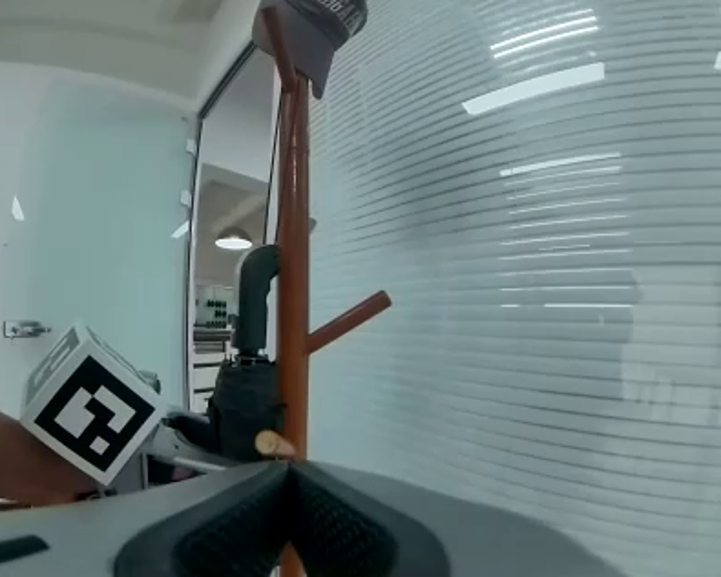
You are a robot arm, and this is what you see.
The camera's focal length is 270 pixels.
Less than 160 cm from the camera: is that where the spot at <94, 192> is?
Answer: Yes
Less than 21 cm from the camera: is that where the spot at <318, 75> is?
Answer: No
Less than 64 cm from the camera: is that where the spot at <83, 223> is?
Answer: No
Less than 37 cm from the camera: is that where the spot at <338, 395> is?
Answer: No
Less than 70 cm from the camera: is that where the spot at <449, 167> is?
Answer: Yes
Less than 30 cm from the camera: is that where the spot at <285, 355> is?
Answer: Yes
